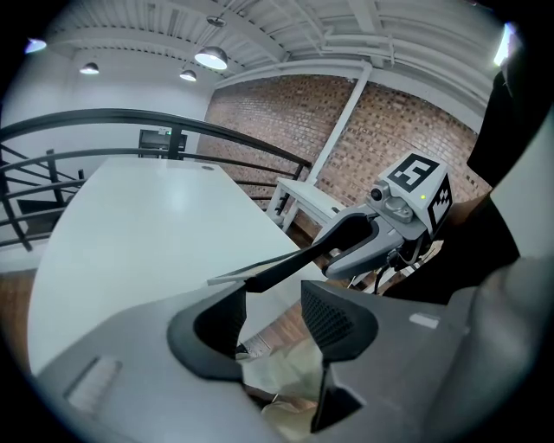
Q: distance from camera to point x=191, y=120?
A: approximately 57.9 centimeters
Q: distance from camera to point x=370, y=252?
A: approximately 11.5 centimeters
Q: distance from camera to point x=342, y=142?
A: approximately 142.4 centimeters
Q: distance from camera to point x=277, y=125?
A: approximately 203.7 centimeters
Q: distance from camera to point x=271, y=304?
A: approximately 20.8 centimeters
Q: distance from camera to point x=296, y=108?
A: approximately 174.3 centimeters
